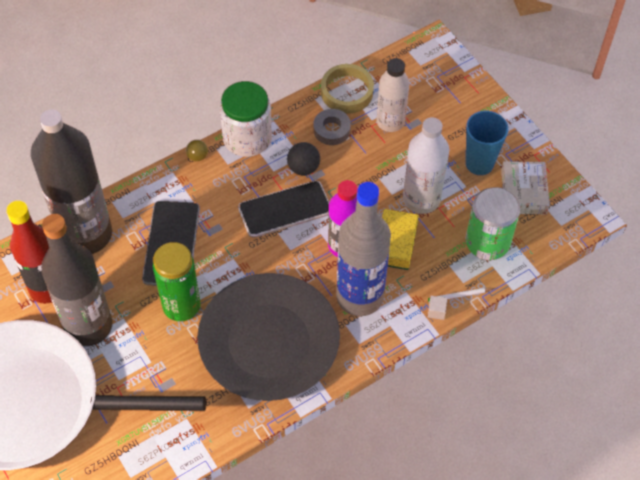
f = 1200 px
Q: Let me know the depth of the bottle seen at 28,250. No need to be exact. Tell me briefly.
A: The bottle seen at 28,250 sits about 1.8 m away.
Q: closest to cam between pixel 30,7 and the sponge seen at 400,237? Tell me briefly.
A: Looks like the sponge seen at 400,237.
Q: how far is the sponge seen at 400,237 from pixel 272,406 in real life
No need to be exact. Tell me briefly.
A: 0.3 m
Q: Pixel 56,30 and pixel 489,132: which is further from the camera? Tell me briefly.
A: Pixel 56,30 is more distant.
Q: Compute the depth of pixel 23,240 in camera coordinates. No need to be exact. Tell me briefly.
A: Estimated at 1.8 m.
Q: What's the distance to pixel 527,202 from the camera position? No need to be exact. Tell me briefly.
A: About 2.0 m from the camera.
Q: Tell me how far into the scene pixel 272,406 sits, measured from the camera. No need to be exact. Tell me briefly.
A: I'd estimate 1.8 m.
